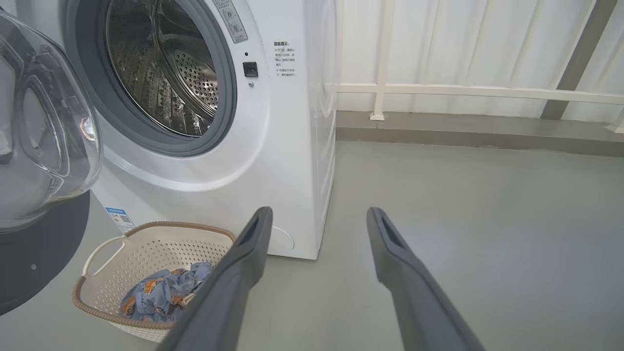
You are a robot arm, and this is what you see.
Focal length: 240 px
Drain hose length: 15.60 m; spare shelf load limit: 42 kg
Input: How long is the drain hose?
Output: The drain hose is 15.60 m long.
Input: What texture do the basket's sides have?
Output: Perforated with small holes
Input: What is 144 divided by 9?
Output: 144 divided by 9 is 16.
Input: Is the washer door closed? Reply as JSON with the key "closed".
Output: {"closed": false}
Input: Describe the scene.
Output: A white front-loading washing machine stands with its round door open on a smooth grey floor. A beige basket holding some blue and orange fabric sits in front of it. Two dark gripper fingers reach in from the bottom, and a white railing runs along the back.
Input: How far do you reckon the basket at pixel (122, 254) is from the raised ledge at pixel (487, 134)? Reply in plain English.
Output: A straight line from the basket at pixel (122, 254) to the raised ledge at pixel (487, 134) would be 1.284 m long.
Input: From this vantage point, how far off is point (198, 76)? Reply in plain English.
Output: Point (198, 76) has a depth from the camera of 0.626 m.
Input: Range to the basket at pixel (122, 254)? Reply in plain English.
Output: Looking through the camera, the basket at pixel (122, 254) is about 0.502 m away.
